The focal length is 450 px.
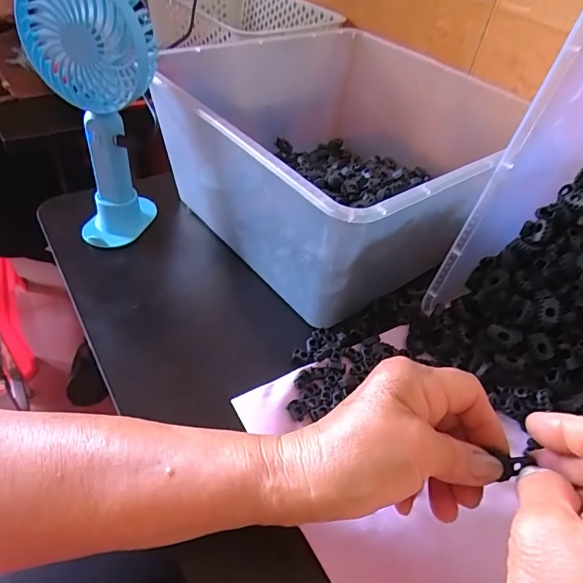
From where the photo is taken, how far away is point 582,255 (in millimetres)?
363

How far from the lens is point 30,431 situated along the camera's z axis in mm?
253

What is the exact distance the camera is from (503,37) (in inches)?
20.63

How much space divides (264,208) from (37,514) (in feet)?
0.789

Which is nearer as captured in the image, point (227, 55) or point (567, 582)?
point (567, 582)

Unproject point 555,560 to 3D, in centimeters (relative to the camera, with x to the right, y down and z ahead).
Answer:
(9.8, 9.9, 16.8)

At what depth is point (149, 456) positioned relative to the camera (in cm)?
23.8

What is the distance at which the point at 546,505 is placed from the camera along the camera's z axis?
186mm

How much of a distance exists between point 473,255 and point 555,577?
263 millimetres

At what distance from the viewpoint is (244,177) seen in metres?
0.344

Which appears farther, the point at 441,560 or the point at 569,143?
the point at 569,143

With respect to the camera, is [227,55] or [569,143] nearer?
[569,143]

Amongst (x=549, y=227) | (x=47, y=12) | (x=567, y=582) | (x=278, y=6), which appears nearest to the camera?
(x=567, y=582)

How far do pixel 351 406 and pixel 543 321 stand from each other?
0.691ft

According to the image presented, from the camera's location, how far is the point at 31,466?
0.781 feet

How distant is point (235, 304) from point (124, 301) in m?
0.095

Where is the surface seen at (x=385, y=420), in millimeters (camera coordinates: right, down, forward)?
(45, 62, 220)

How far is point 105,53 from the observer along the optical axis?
332 millimetres

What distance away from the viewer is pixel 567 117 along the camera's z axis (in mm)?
325

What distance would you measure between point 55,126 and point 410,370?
55.1cm

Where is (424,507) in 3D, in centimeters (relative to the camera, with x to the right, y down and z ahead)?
(8.3, 13.6, 28.5)

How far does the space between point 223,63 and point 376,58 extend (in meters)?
0.193

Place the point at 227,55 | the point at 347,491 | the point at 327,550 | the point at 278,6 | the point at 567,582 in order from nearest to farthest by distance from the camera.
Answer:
the point at 567,582 < the point at 347,491 < the point at 327,550 < the point at 227,55 < the point at 278,6
